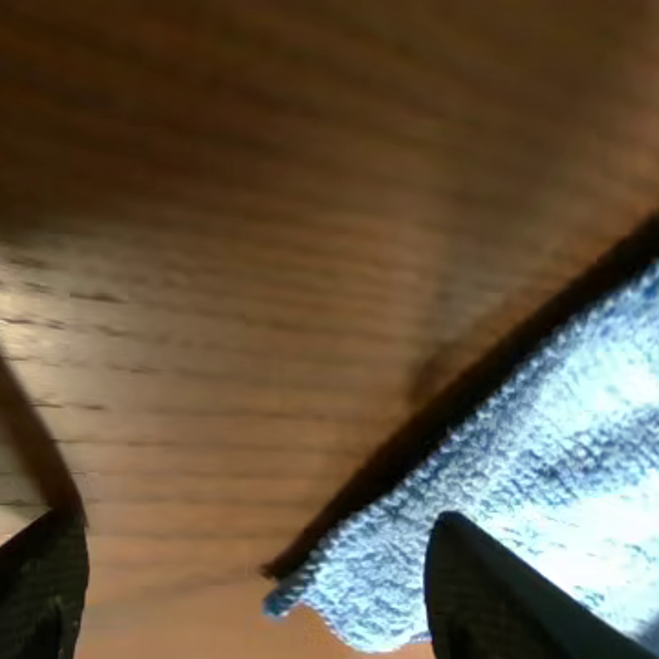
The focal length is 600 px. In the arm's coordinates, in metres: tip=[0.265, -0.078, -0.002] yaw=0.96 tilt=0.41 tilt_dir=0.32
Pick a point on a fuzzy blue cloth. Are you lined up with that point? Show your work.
Fuzzy blue cloth: at (637, 464)
Where the gripper would land: (224, 487)
Gap right in the image ≈ 0.103 m
Gap up in the image ≈ -0.028 m (measured parallel to the ground, though from here the point appears above the landing spot)
Image right, in the arm's axes = (cos(yaw), sin(yaw)) = (cos(0.96), sin(0.96)) = (0.574, 0.819)
Image up, in the arm's axes = (-sin(yaw), cos(yaw)) = (-0.819, 0.574)
Move = gap right * image right + gap up * image up = 0.103 * (0.574, 0.819) + (-0.028) * (-0.819, 0.574) = (0.082, 0.068) m
Goal = tip + move = (0.265, -0.078) + (0.082, 0.068) = (0.347, -0.010) m
Length of the move = sqrt(0.082^2 + 0.068^2) = 0.107 m
Lined up (within 0.02 m)? 0.107 >= 0.02, so no
